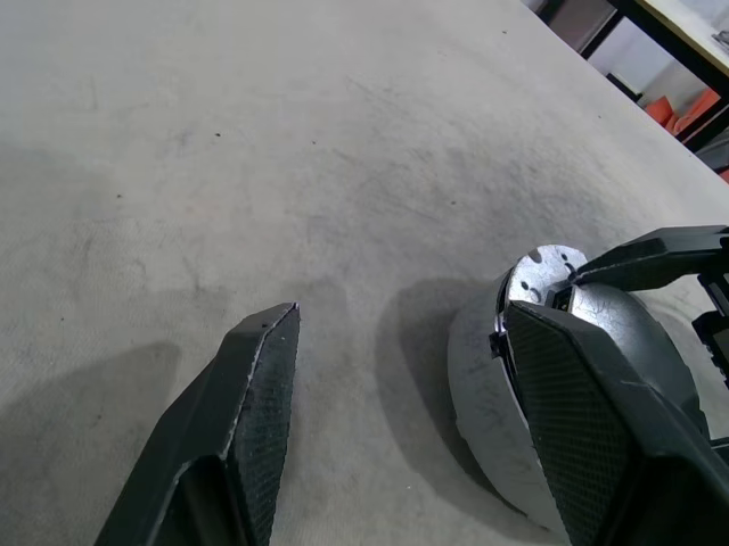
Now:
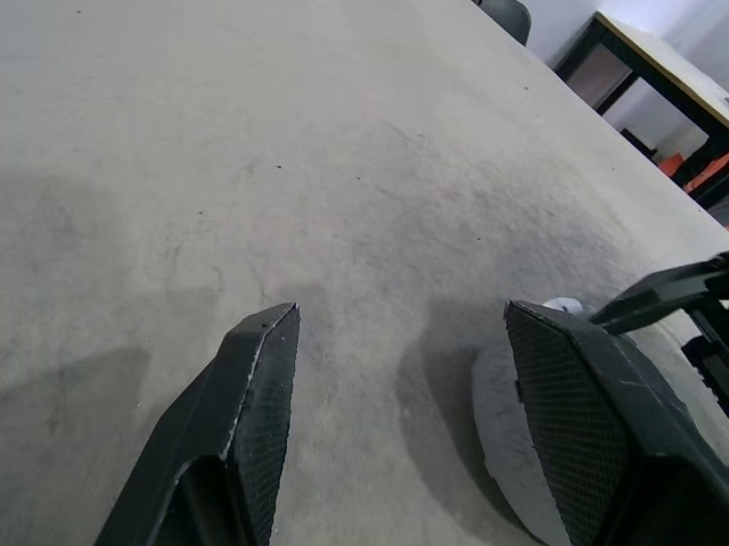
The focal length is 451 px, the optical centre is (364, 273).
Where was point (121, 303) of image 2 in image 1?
[13, 315]
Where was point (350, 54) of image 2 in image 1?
[304, 0]
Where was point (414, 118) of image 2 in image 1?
[378, 71]
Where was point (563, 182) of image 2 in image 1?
[546, 133]
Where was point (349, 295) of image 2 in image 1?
[302, 280]
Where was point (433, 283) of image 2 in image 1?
[402, 258]
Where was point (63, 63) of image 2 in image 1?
out of view
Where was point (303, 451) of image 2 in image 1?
hidden
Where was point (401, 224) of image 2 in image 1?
[364, 192]
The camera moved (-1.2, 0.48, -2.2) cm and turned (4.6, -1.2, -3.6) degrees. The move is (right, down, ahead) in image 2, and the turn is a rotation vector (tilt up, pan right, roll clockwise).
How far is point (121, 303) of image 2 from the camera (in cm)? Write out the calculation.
In image 1: (13, 315)
Lens distortion: small
Corrected for the turn = (13, 315) rotated by (-4.6, 1.2, 3.6) degrees = (22, 329)
Parallax in x = 22 - 121 = -99 px
Pixels from centre = 22 - 364 = -342 px
Depth = (focal length · move right - pixels from centre · move ahead) / parallax = (451 · (-1.2) - (-342) · (-2.2)) / (-99) = (-541.2 - 752.4) / (-99) = -1293.6 / (-99) = 13.1 cm
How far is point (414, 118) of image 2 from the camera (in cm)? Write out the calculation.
In image 1: (378, 71)
Lens distortion: small
Corrected for the turn = (378, 71) rotated by (-4.6, 1.2, 3.6) degrees = (398, 114)
Parallax in x = 398 - 414 = -16 px
Pixels from centre = 398 - 364 = 34 px
Depth = (focal length · move right - pixels from centre · move ahead) / parallax = (451 · (-1.2) - 34 · (-2.2)) / (-16) = (-541.2 - (-74.8)) / (-16) = -466.4 / (-16) = 29.1 cm
